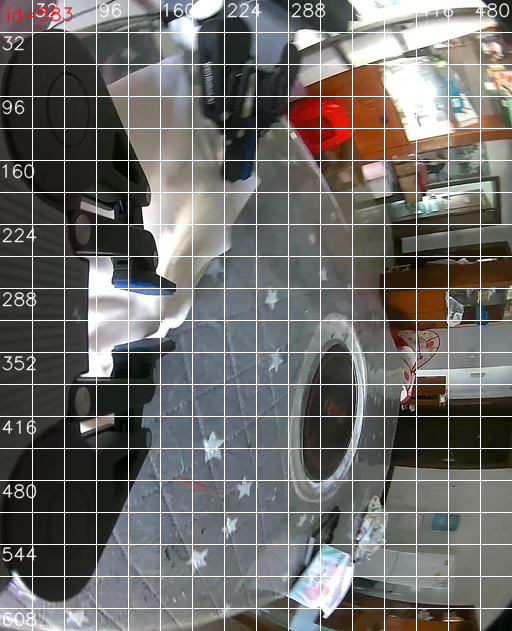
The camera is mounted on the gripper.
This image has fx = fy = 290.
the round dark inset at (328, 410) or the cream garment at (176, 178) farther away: round dark inset
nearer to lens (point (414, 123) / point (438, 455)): point (414, 123)
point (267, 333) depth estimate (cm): 30.8
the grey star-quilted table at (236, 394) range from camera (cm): 26.4
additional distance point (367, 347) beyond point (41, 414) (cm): 54.5
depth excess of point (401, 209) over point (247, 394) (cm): 377.8
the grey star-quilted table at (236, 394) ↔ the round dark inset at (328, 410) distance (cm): 22.7
